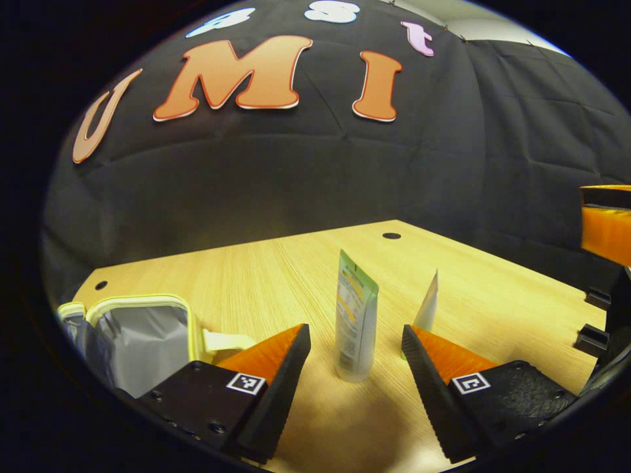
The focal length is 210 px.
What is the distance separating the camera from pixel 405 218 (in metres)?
0.703

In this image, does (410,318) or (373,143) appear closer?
(410,318)

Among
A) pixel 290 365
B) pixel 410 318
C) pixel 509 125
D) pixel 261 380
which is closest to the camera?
pixel 261 380

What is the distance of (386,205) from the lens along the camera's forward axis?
0.657m

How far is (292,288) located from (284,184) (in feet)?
1.058

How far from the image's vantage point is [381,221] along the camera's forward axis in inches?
27.00

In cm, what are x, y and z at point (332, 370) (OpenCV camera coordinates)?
(0.9, 15.3, 17.3)

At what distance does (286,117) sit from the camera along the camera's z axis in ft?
1.522

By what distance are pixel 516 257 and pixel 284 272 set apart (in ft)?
2.183

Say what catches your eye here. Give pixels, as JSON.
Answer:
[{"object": "open suitcase", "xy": [133, 334]}, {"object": "upright green tube", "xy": [355, 322]}]

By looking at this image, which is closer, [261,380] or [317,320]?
[261,380]

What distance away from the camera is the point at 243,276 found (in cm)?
38.1

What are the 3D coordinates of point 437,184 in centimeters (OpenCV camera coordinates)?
(45.3, -23.0, 67.9)

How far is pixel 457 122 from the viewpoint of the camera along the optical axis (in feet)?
1.821

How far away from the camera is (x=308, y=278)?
1.194 feet

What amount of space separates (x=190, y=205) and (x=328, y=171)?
38.3cm

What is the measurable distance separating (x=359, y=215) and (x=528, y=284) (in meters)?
0.520

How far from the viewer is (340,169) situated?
1.833 feet
